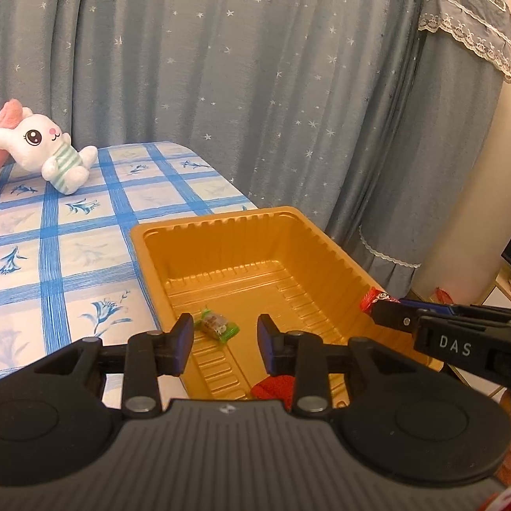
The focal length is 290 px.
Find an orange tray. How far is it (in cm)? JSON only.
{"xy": [234, 232], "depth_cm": 34.9}
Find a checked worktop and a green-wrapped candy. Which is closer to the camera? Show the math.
Checked worktop: pixel (50, 235), depth ~ 35.3 cm
Green-wrapped candy: pixel (217, 325), depth ~ 27.1 cm
Depths: 27.1 < 35.3
Closer: green-wrapped candy
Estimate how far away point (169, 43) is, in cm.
59.7
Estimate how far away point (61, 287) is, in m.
0.29
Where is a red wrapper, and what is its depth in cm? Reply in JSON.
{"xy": [271, 388], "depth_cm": 22.5}
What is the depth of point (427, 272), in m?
1.27
